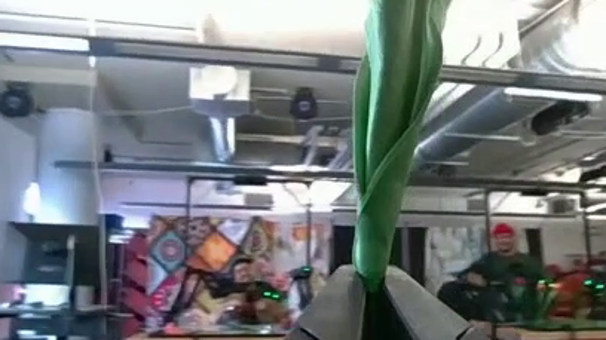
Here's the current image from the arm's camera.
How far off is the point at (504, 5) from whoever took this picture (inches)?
139.8 inches.

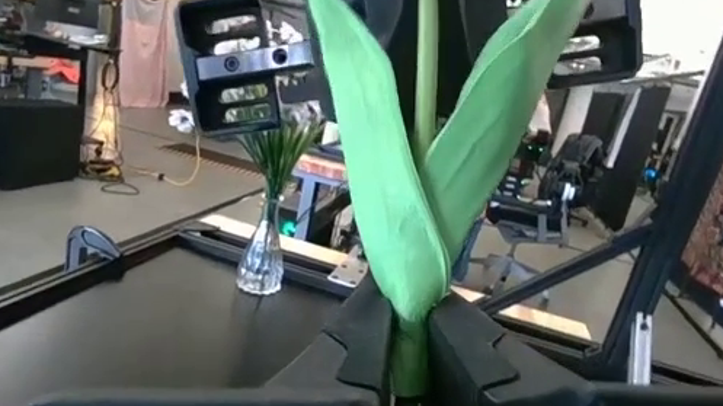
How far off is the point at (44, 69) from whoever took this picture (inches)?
140.1 inches.

